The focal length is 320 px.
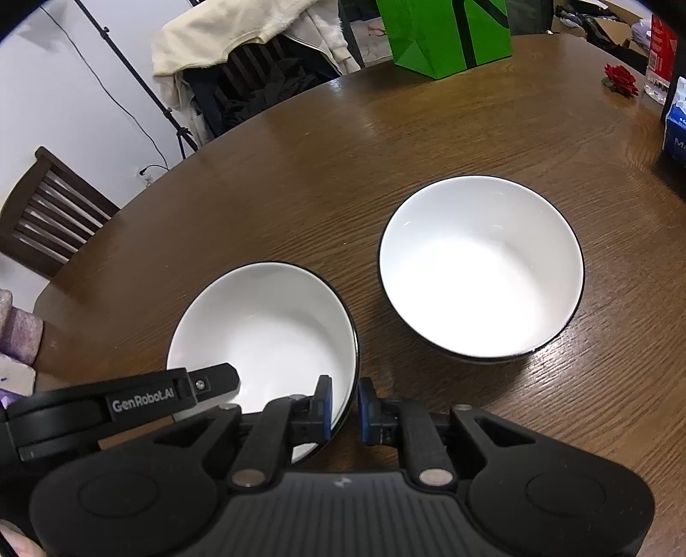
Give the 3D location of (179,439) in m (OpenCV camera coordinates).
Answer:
(-0.043, 0.034, 0.070)

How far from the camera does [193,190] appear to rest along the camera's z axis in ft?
1.32

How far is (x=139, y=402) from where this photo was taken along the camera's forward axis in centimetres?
11.4

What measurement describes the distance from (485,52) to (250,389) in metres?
0.54

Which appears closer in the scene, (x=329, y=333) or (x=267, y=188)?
(x=329, y=333)

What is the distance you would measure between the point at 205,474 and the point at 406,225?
0.17m

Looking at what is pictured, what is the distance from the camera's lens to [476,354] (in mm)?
139

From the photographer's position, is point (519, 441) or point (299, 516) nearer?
point (299, 516)

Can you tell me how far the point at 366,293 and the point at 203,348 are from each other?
12.6 cm

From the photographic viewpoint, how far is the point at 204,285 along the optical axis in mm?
306

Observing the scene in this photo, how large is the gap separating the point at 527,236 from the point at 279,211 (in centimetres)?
23.6

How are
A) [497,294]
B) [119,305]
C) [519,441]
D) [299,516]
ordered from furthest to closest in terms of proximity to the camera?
[119,305] > [497,294] > [519,441] > [299,516]

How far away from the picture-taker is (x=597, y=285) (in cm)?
18.5

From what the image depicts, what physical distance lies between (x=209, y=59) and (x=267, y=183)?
3.011ft

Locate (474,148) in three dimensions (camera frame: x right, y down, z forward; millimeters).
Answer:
(132, -163, 274)

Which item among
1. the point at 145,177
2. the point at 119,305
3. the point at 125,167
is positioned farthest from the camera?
the point at 145,177

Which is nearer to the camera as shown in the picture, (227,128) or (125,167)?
(227,128)

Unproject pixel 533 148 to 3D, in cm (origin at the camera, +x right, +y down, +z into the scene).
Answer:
(19.4, -16.4, 25.3)

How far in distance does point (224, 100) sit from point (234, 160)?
2.798ft

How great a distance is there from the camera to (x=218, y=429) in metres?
0.07

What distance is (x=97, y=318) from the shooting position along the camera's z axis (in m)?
0.36

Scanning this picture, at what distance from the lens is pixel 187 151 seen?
1407mm

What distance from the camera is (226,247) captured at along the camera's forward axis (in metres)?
0.32
